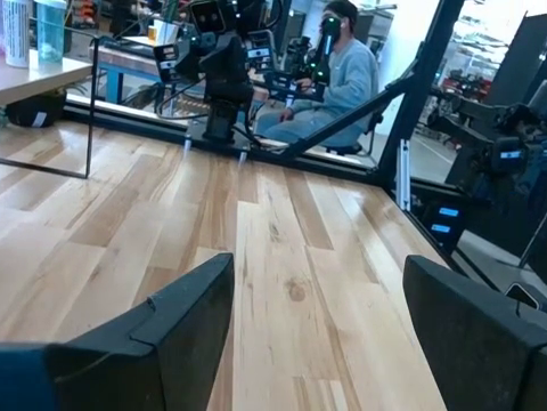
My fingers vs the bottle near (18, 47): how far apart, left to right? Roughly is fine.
To line the gripper up with the bottle near (18, 47), it needs to move 257 millimetres to the left.

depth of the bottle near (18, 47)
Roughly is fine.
The distance between the lens and the bottle near (18, 47) is 327 millimetres.

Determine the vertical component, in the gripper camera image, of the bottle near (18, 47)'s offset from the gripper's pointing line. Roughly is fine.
In the gripper frame, the vertical correction needed to align with the bottle near (18, 47) is 80 millimetres up.

